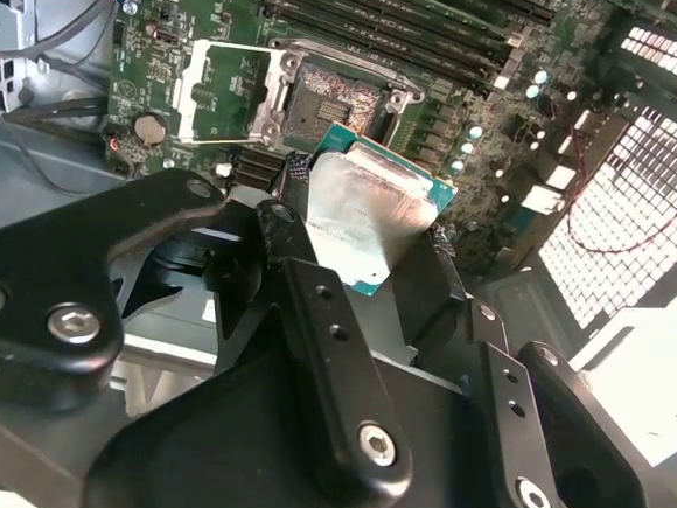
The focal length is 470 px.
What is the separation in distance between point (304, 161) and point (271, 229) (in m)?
0.04

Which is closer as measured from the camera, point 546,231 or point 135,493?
point 135,493

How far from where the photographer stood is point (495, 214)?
349mm

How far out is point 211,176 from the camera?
0.33 m

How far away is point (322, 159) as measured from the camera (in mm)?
134

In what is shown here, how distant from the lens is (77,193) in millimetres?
294

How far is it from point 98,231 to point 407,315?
91 millimetres

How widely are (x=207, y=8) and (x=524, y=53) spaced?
7.56 inches

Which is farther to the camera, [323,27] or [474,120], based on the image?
[474,120]

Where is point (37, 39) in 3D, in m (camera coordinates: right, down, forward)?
(-0.191, -0.137, 0.284)

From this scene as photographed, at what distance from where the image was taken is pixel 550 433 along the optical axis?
10.2 cm

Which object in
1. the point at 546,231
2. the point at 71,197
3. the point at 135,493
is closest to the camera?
the point at 135,493

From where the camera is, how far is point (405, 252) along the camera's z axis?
0.508 feet

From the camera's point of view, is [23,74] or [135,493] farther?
[23,74]

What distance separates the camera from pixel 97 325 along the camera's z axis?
6.2cm

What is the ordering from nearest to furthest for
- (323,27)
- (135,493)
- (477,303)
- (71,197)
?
(135,493) < (477,303) < (323,27) < (71,197)

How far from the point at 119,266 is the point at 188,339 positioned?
16.6cm

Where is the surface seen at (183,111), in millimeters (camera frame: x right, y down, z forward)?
(-86, -79, 253)

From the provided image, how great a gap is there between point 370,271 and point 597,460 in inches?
3.40

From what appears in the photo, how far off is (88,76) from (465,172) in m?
0.27

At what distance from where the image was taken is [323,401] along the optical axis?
0.07m

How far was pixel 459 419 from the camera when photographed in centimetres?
8.4

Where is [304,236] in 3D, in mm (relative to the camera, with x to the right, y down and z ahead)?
(-8, -4, 106)
